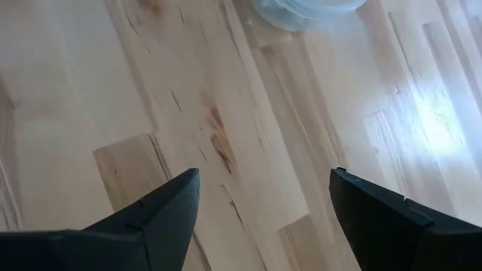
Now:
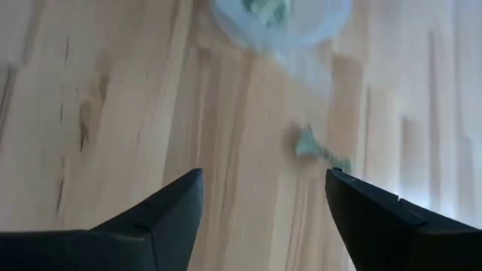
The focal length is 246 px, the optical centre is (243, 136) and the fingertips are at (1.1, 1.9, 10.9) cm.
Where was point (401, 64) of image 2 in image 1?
out of view
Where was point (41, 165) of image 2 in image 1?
[213, 198]
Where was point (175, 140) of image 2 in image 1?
[285, 132]
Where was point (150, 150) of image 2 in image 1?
[274, 149]
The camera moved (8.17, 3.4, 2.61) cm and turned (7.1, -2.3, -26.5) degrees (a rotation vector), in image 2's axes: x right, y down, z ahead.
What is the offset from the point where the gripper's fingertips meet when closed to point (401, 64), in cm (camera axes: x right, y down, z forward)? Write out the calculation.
Match in image 1: out of view, so can't triangulate
Depth ≈ 26.0 cm
Right of the camera ≈ 17.0 cm
Down from the camera ≈ -7.7 cm
Offset = (right, down, depth) − fingertips = (17.0, -7.7, 26.0) − (1.1, 1.9, 10.9) = (15.9, -9.6, 15.1) cm
Is that point where the fingertips would close? no
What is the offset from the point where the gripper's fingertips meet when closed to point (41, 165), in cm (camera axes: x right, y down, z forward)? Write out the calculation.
Match in image 1: (213, 198)
Lens distortion: small
Corrected for the turn = (213, 198) rotated by (-7.1, 2.3, 26.5) degrees = (190, 211)
Shift in x = 190 − 41 = 149 px
Pixels from centre = 190 − 243 = -53 px
Depth = (focal length × move right − pixels from centre × move ahead) / shift = (246 × 8.17 − (-53) × 2.61) / 149 = (2009.82 − (-138.33)) / 149 = 2148.15 / 149 = 14.4 cm
Right of the camera ≈ -12.1 cm
Down from the camera ≈ 1.8 cm
Offset = (right, down, depth) − fingertips = (-12.1, 1.8, 14.4) − (1.1, 1.9, 10.9) = (-13.2, -0.1, 3.5) cm
Is that point where the fingertips would close? no
